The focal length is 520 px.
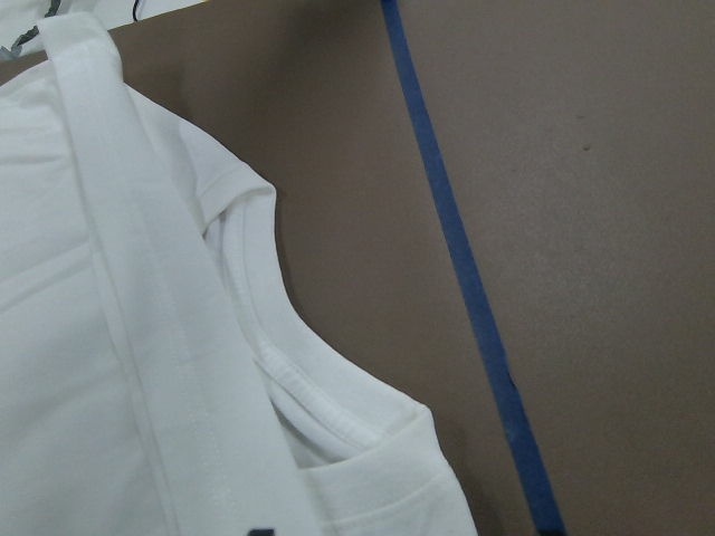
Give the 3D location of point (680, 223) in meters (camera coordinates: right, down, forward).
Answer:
(0.142, -0.019, 0.227)

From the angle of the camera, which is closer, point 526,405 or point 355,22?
point 526,405

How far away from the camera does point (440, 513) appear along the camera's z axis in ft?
0.611

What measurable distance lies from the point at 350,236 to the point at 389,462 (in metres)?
0.109

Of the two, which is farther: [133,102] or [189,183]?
[133,102]

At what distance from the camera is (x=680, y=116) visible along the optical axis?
0.255m

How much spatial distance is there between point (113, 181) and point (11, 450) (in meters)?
0.141

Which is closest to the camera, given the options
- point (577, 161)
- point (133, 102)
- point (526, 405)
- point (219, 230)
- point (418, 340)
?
point (526, 405)

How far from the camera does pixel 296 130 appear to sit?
0.300 meters

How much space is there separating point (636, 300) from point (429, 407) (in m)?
0.097

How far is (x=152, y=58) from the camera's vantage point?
0.362m

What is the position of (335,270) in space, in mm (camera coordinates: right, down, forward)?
(-11, 2, 249)

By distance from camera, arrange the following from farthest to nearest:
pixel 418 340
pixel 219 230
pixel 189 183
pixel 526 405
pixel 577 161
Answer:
pixel 189 183
pixel 219 230
pixel 577 161
pixel 418 340
pixel 526 405

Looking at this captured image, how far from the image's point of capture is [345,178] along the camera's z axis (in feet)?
0.904

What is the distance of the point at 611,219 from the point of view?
23.5 centimetres

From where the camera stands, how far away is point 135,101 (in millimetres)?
336

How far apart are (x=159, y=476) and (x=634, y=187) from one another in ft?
0.810

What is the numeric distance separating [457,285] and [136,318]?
0.514ft

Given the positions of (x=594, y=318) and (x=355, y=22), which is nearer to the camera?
(x=594, y=318)

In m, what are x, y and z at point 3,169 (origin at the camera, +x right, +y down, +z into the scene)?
(-0.231, -0.063, 0.336)

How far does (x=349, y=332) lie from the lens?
0.232 metres

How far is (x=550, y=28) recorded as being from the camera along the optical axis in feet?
0.986

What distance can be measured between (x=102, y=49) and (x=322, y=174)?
171 millimetres
